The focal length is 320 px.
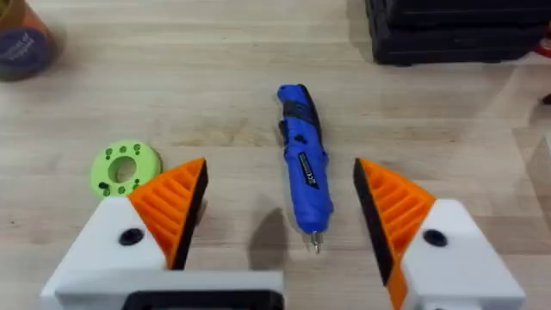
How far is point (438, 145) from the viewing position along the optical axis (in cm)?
43.4

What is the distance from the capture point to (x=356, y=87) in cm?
47.3

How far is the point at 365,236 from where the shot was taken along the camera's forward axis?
0.395 metres

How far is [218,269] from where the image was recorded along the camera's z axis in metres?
0.388

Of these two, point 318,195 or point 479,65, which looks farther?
point 479,65

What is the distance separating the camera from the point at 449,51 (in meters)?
0.454

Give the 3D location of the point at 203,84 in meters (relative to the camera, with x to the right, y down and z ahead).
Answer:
(-0.116, -0.101, 0.484)

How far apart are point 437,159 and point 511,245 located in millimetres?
133

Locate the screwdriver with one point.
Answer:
(303, 164)

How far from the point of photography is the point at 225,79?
0.486 metres

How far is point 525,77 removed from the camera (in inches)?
18.43

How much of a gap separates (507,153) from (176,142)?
0.457 metres

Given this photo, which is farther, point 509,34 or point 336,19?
point 336,19

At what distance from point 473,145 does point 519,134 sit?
0.067 metres

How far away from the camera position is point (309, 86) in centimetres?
47.6

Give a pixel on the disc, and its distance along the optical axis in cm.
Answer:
[123, 166], 43.6 cm

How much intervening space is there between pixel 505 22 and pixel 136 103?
53.1 centimetres

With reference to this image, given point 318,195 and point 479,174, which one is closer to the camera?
point 318,195

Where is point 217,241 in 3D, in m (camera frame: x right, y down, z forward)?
(-0.078, 0.115, 0.399)
